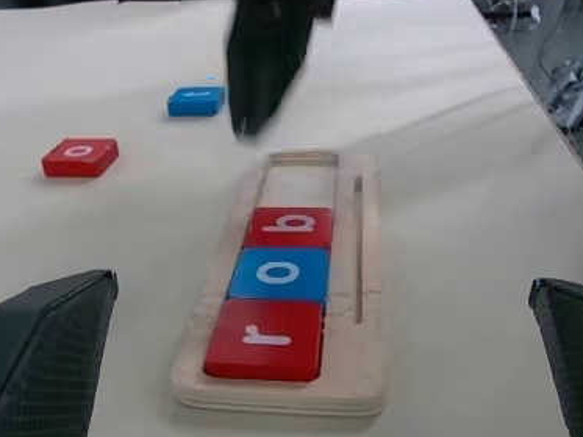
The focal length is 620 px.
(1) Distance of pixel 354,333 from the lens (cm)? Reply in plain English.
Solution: Pixel 354,333 lies at roughly 17.9 centimeters from the camera.
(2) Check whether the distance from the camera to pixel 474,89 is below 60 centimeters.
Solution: yes
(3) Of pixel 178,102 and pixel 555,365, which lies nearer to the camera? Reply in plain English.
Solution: Measured from the camera, the closer of pixel 178,102 and pixel 555,365 is pixel 555,365.
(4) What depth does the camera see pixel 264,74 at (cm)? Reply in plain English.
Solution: The distance from the camera to pixel 264,74 is 26.3 centimeters.
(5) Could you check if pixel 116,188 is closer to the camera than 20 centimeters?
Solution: no
